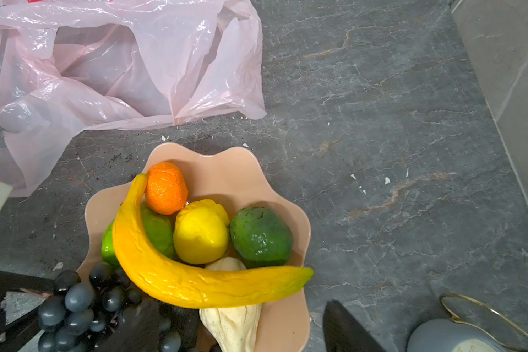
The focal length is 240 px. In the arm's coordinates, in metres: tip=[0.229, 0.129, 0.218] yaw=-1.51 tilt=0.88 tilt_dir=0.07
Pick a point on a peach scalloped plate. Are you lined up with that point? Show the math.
Peach scalloped plate: at (240, 171)
Where the gripper would land if lowered vertically: (242, 298)
Error right in the picture ≈ -0.002 m
Error up in the picture ≈ 0.129 m
Picture right, in the arm's axes = (cos(yaw), sin(yaw)) = (cos(-1.51), sin(-1.51)) = (0.061, -0.998)
Picture up, in the arm's axes = (-sin(yaw), cos(yaw)) = (0.998, 0.061)
Move = error right · picture right + error up · picture up = -0.002 · (0.061, -0.998) + 0.129 · (0.998, 0.061) = (0.129, 0.010) m
Goal = tip + move = (0.229, 0.129) + (0.129, 0.010) = (0.358, 0.139) m
Distance to move = √(0.129² + 0.010²) = 0.129 m
Lined up (within 0.02 m)? 0.129 ≥ 0.02, so no
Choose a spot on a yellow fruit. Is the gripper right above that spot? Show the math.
Yellow fruit: at (200, 232)
Where the gripper would land if lowered vertically: (242, 298)
Error right in the picture ≈ -0.044 m
Error up in the picture ≈ 0.057 m
Picture right, in the arm's axes = (cos(yaw), sin(yaw)) = (cos(-1.51), sin(-1.51)) = (0.061, -0.998)
Picture up, in the arm's axes = (-sin(yaw), cos(yaw)) = (0.998, 0.061)
Move = error right · picture right + error up · picture up = -0.044 · (0.061, -0.998) + 0.057 · (0.998, 0.061) = (0.054, 0.047) m
Goal = tip + move = (0.229, 0.129) + (0.054, 0.047) = (0.283, 0.176) m
Distance to move = √(0.054² + 0.047²) = 0.072 m
Lined up (within 0.02 m)? 0.072 ≥ 0.02, so no
